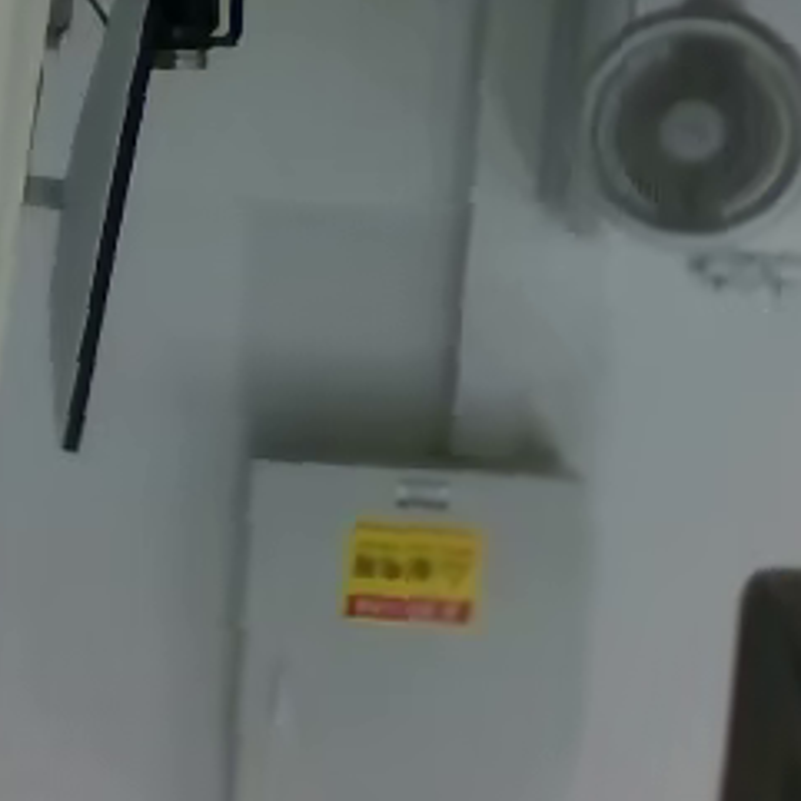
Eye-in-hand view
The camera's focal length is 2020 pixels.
[request] How far is the yellow label at (410,573) located from the fan at (699,124)?
[reply] 0.98m
[request] what depth is the fan at
[reply] 3.13m
[request] Not the length, the width: how wide is the yellow label?
[reply] 0.23m
[request] Depth reading at the yellow label?
[reply] 3.57m
